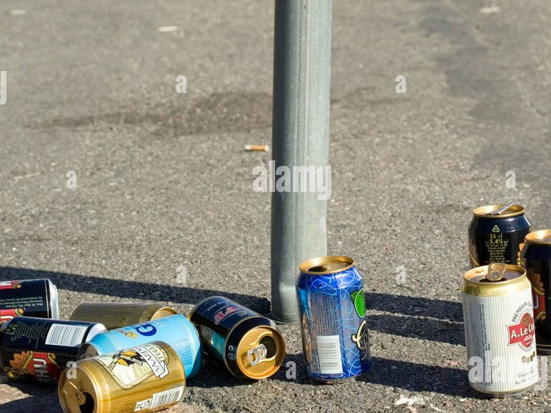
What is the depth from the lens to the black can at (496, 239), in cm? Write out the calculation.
Opposite edges: (498, 204), (498, 263)
Physical size across the view ≈ 21.6 cm
Size in pixels = 263 - 204 = 59 px
Focal length ≈ 1030 px
Depth = focal length · physical size / size in pixels = 1030 · 21.6 / 59 = 377.1 cm
